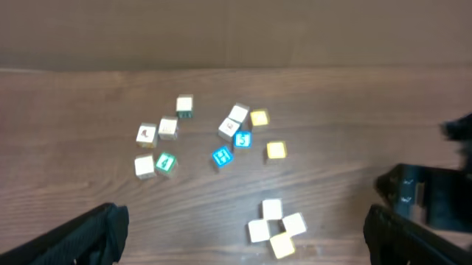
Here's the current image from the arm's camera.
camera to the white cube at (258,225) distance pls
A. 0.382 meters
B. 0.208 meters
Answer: A
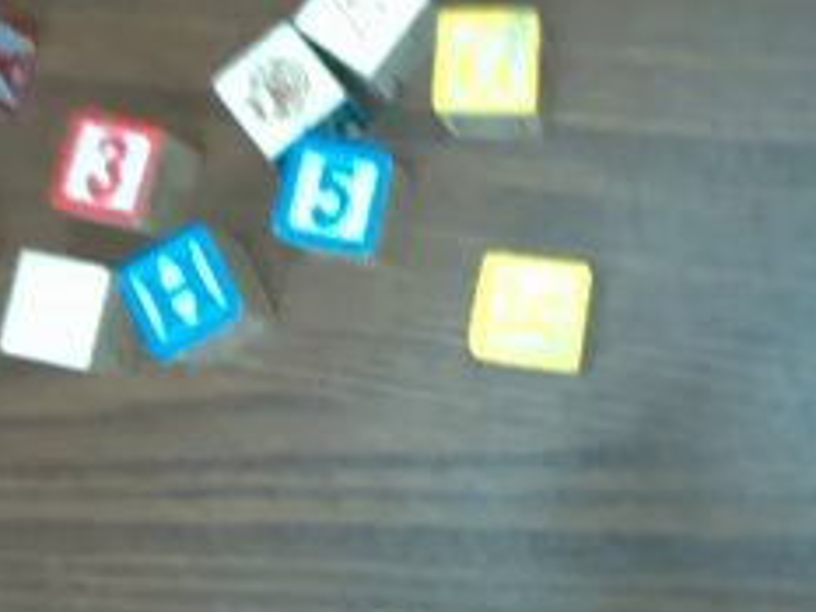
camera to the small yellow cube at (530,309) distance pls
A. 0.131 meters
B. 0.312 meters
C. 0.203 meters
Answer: B
